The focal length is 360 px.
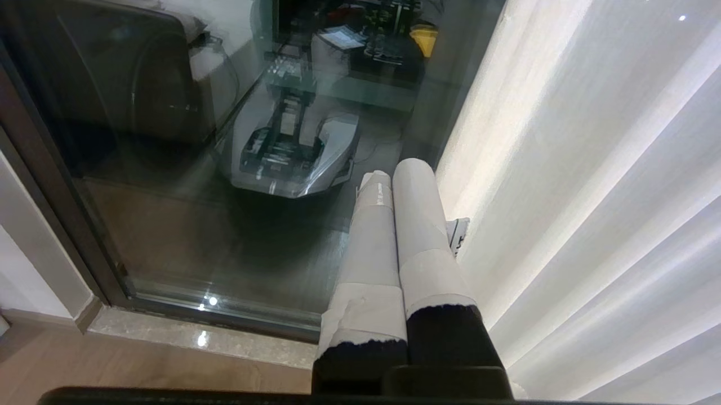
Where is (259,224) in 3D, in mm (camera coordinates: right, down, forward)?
(-229, 43, 821)

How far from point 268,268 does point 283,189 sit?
0.286 m

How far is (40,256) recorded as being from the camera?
0.890 m

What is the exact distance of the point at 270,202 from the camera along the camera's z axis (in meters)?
0.768

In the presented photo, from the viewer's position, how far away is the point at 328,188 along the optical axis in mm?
721

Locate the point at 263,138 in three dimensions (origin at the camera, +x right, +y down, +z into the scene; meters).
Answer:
(-0.178, -0.122, 0.658)

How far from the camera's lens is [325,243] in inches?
32.85

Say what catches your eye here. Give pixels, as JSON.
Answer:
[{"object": "marble sill", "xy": [186, 334]}]

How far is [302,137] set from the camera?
2.124 ft

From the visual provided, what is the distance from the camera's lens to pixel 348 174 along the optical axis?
0.688 metres

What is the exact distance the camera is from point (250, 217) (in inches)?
31.88

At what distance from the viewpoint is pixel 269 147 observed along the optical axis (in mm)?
671
